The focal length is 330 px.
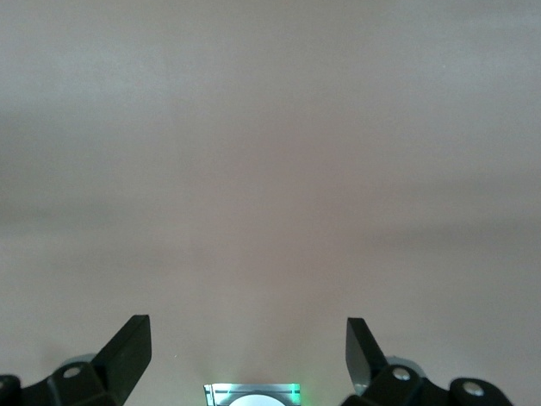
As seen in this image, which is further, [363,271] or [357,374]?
[363,271]

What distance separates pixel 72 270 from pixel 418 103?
0.670m

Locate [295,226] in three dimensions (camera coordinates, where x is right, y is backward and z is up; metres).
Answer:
(0.044, -0.573, -0.040)

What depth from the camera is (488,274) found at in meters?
0.572

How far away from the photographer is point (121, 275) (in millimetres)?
621

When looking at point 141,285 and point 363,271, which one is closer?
point 363,271

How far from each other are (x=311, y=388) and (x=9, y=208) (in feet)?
2.170

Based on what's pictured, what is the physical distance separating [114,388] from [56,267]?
2.032 feet

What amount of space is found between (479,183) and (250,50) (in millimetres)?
421

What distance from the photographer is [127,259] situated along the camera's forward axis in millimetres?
612

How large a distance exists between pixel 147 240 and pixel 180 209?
87 mm

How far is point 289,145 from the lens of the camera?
538 mm

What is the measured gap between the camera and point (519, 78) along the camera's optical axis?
0.489 m

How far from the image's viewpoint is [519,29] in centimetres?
47.3

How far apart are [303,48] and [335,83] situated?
7.0 centimetres

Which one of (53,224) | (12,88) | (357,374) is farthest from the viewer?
(53,224)

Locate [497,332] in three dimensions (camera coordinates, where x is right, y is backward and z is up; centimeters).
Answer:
(41.6, -59.9, -23.7)

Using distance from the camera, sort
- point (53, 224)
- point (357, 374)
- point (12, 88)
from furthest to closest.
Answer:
point (53, 224)
point (12, 88)
point (357, 374)

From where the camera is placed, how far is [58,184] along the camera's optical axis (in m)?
0.582

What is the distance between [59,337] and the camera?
666 millimetres

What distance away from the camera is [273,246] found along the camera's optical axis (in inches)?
23.06

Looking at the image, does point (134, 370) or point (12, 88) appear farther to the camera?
point (12, 88)

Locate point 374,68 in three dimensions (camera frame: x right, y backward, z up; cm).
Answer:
(15.7, -50.0, 20.3)
